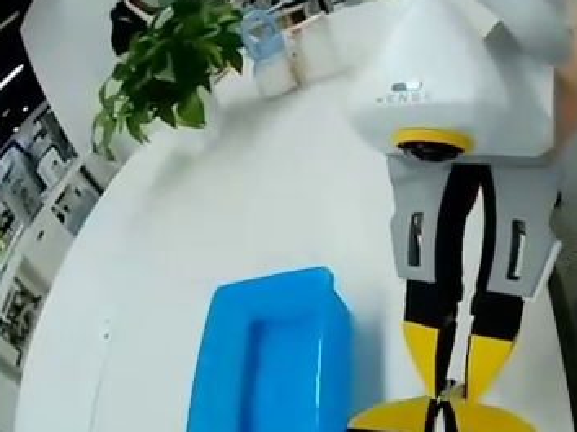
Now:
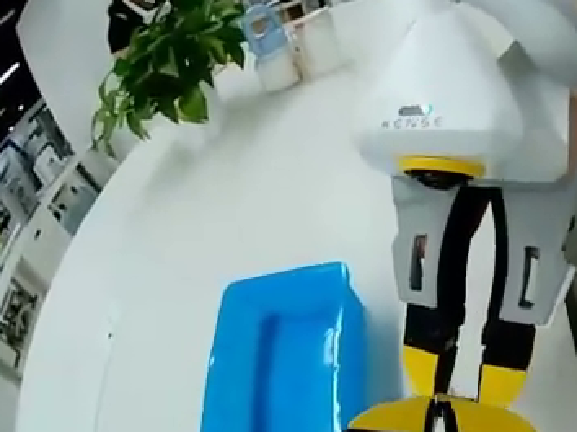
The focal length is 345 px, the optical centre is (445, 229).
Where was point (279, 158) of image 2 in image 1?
[274, 163]
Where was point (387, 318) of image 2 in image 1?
[371, 324]
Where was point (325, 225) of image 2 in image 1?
[316, 230]
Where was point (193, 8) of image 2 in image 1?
[190, 14]
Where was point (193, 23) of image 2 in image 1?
[191, 29]
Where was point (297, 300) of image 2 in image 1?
[285, 304]
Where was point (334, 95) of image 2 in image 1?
[331, 100]
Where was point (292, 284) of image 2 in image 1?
[279, 287]
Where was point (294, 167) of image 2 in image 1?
[288, 171]
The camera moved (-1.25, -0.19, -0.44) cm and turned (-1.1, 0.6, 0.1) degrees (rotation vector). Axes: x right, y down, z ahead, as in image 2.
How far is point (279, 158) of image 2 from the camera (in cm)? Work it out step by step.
In image 1: (274, 163)
Lens distortion: too large to triangulate
Estimated depth ≈ 46.4 cm
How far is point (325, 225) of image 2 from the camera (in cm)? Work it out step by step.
In image 1: (316, 230)
Lens distortion: too large to triangulate
Estimated depth ≈ 35.3 cm
